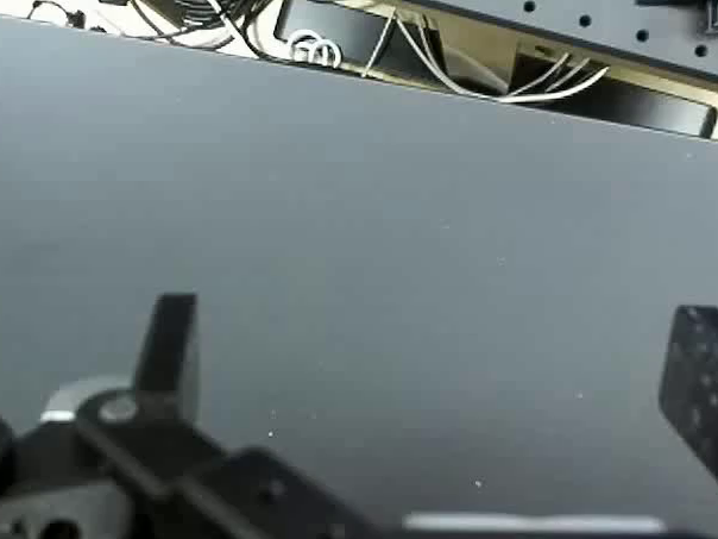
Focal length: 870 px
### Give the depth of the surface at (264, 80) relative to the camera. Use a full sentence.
In camera coordinates, the surface at (264, 80) has a depth of 50.2 centimeters.

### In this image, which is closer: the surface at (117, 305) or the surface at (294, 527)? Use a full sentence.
In the comparison between the surface at (117, 305) and the surface at (294, 527), the closer to the camera is the surface at (294, 527).

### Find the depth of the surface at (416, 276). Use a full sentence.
The surface at (416, 276) appears at a camera distance of 49.8 centimeters.

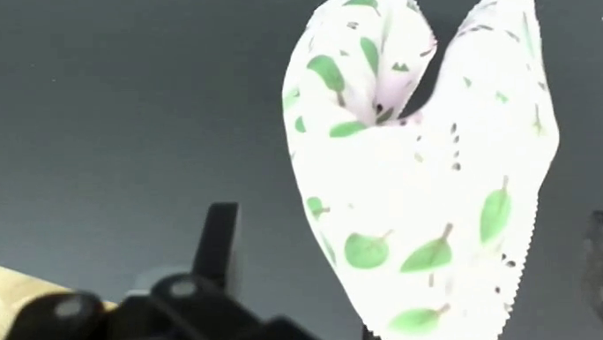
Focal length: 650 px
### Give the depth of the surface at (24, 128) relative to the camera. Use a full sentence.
In camera coordinates, the surface at (24, 128) has a depth of 49.8 centimeters.

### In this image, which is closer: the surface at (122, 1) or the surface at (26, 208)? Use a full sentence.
In the comparison between the surface at (122, 1) and the surface at (26, 208), the closer to the camera is the surface at (122, 1).

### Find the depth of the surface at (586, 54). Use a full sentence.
The surface at (586, 54) appears at a camera distance of 39.6 centimeters.

